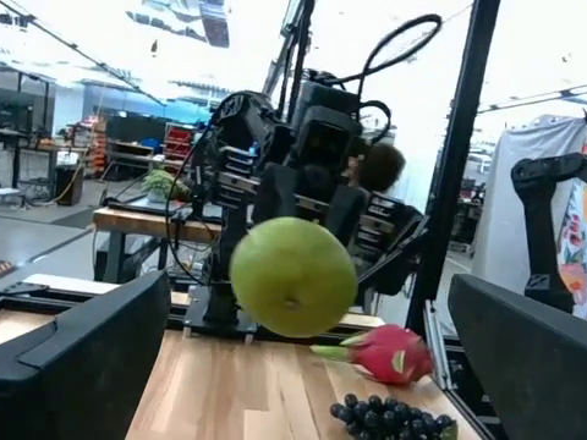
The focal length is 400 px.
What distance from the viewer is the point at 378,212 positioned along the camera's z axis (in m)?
0.402

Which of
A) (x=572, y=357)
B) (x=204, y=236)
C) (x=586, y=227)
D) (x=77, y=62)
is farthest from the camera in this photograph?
(x=77, y=62)

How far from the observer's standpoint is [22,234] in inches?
150.37

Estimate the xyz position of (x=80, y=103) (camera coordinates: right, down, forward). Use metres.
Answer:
(-2.853, -1.559, 5.185)

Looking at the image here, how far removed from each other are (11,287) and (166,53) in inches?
204.15

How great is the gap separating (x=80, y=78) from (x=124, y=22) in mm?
937

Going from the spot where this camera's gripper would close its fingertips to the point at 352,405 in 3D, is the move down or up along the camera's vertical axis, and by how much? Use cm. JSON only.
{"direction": "down", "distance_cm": 21.4}

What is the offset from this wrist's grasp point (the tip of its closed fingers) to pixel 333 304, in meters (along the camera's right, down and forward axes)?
(0.018, 0.034, 0.141)

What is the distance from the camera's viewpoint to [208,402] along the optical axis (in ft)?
1.648

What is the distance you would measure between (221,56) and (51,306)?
516.0 cm

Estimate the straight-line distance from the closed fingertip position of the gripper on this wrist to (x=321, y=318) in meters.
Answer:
0.148

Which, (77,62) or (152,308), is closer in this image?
(152,308)

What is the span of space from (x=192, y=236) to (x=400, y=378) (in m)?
1.241

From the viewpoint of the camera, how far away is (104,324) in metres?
0.072

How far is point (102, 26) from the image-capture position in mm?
5009

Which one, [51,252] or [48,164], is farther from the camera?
[48,164]

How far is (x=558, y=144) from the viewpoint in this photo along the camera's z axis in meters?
2.725

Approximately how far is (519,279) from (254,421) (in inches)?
114.27

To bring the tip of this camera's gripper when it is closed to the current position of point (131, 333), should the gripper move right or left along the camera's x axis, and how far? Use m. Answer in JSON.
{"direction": "left", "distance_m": 0.041}

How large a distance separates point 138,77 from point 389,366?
5521 mm

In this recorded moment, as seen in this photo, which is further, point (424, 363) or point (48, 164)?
point (48, 164)

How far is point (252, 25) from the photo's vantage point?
15.850 ft

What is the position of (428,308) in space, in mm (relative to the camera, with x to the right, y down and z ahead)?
(245, 161, 724)

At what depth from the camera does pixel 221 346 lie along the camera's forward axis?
2.170 ft

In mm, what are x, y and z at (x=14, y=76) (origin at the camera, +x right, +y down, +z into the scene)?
(-3659, -1880, 5038)

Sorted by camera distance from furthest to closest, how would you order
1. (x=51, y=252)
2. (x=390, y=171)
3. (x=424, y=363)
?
(x=51, y=252) → (x=424, y=363) → (x=390, y=171)

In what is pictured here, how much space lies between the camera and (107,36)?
5.048 m
